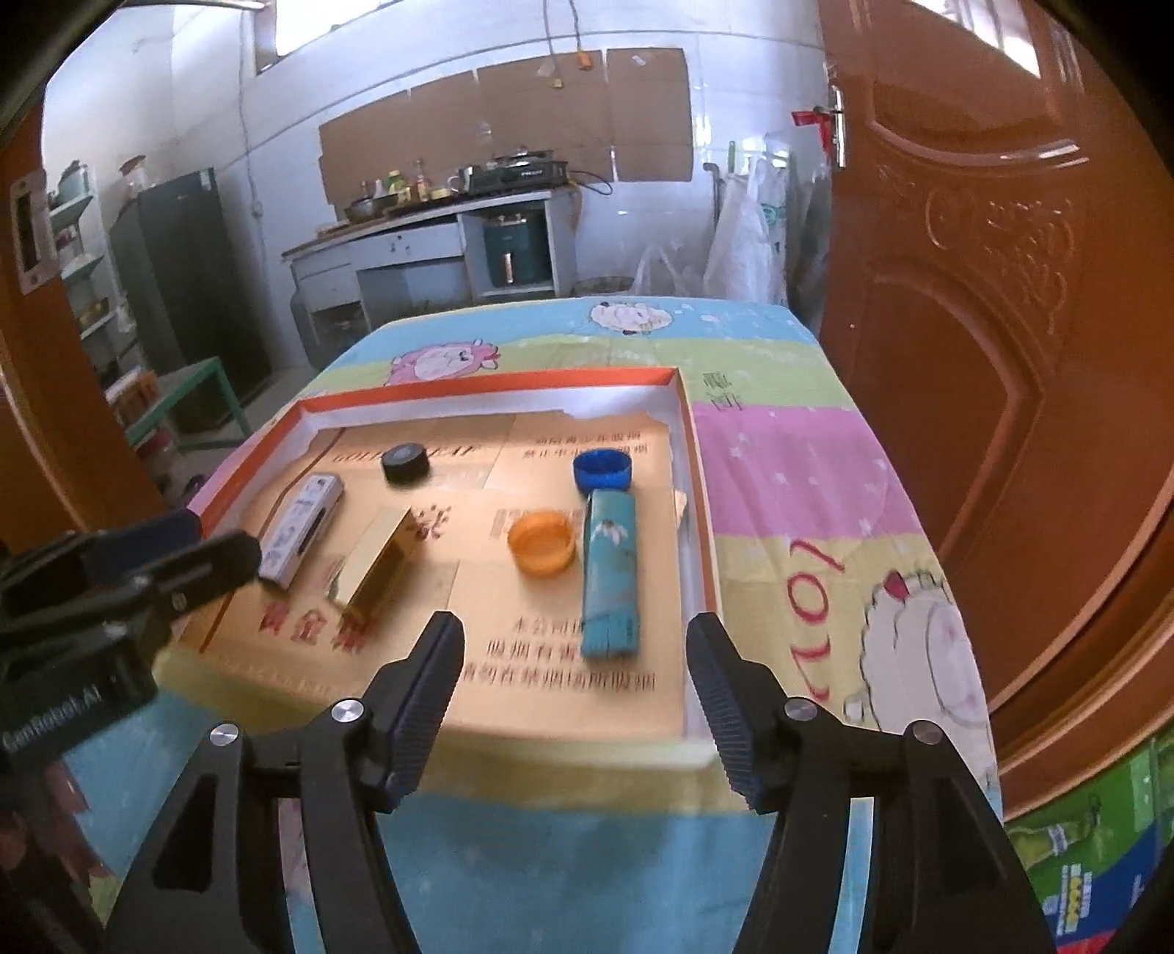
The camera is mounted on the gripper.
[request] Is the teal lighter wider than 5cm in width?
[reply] No.
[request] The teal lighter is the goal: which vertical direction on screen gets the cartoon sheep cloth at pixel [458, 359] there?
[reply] Down.
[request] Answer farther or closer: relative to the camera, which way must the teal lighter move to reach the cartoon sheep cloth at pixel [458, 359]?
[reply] Farther.
